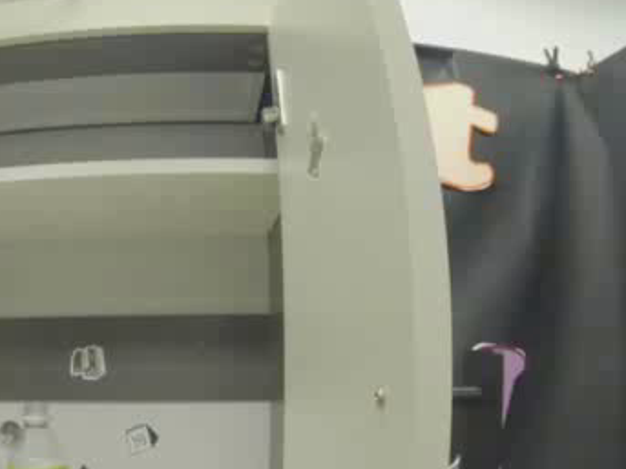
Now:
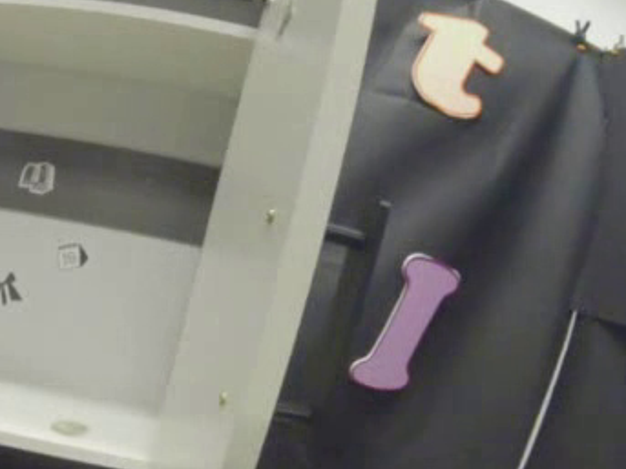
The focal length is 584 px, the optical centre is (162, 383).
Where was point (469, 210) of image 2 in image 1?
[515, 281]
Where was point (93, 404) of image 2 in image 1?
out of view
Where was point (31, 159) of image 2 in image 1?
[77, 344]
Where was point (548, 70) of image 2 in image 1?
[539, 112]
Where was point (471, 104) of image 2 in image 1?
[483, 172]
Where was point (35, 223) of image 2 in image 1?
[96, 410]
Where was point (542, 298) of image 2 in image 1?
[608, 348]
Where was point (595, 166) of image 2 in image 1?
[613, 196]
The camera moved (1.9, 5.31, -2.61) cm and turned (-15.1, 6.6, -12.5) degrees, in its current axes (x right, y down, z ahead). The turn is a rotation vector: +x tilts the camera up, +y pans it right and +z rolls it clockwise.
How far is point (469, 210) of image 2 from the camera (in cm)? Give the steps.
In image 1: (515, 281)
Lens distortion: too large to triangulate
Depth by eye ≈ 97.4 cm
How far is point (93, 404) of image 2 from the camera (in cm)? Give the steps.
In image 1: out of view, so can't triangulate
Depth by eye ≈ 67.9 cm
